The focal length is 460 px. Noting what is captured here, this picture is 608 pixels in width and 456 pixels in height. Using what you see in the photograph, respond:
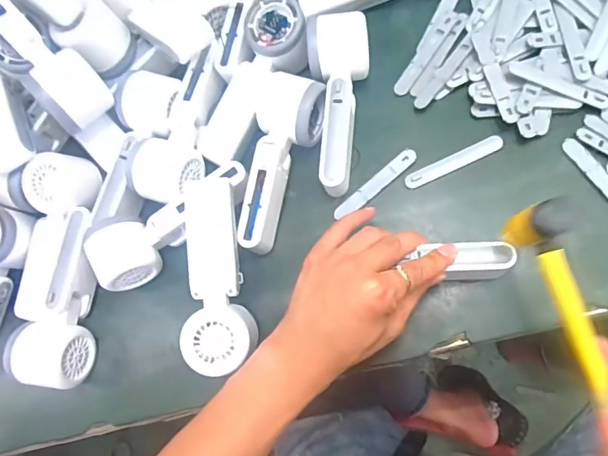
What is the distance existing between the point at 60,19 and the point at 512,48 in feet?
1.314

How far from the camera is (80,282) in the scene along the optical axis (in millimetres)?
447

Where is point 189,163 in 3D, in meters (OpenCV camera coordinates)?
(-0.106, -0.058, 0.447)

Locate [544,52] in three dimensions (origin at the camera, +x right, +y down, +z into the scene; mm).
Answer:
(221, -159, 427)

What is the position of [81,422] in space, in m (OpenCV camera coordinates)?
(-0.212, 0.188, 0.442)

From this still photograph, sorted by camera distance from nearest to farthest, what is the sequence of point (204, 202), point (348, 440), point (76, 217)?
point (204, 202) < point (76, 217) < point (348, 440)

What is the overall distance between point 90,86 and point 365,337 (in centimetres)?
32.9

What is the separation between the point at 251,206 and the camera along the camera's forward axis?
421 millimetres

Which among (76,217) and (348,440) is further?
(348,440)

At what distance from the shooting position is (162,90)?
18.15 inches

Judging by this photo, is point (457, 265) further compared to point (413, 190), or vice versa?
point (413, 190)

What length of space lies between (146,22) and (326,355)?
0.363 metres

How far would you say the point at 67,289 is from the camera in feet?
1.428

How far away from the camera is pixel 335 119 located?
0.426 m

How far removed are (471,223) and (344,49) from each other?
0.199 meters

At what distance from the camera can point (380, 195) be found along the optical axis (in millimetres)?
433

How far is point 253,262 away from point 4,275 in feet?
0.800

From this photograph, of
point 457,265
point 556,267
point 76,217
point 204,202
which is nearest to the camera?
point 556,267

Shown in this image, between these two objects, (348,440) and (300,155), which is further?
(348,440)

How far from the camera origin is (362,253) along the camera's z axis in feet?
1.096

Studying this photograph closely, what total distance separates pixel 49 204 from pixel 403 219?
33.4 centimetres

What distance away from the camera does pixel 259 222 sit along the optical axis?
41.6 centimetres

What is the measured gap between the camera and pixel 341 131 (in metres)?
0.427
